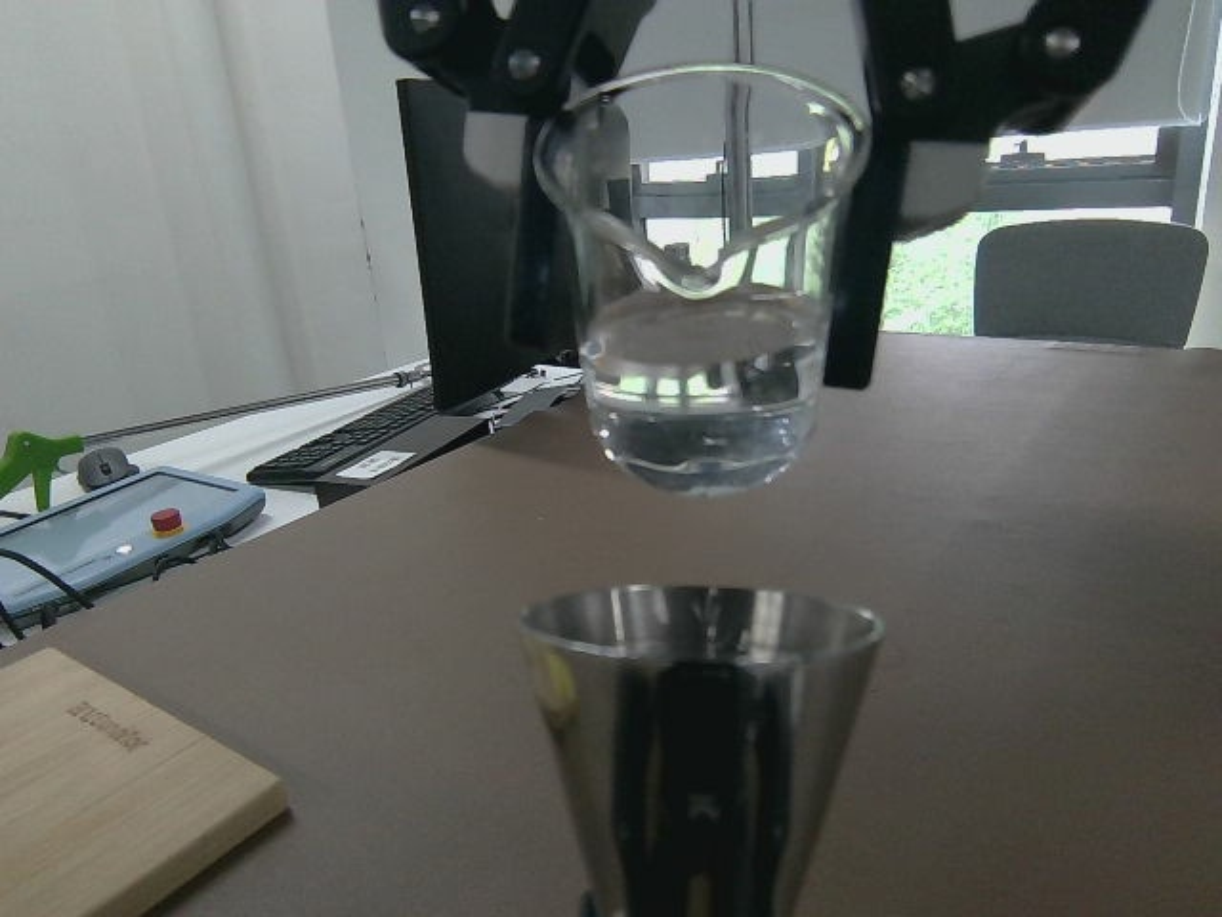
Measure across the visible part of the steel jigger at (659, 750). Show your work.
Real span: about 3.8 cm
Opposite edges: (554, 750), (846, 750)
Apparent span = 846 - 554 = 292 px
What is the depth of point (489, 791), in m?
0.416
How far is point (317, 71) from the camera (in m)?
2.180
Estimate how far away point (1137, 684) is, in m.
0.449
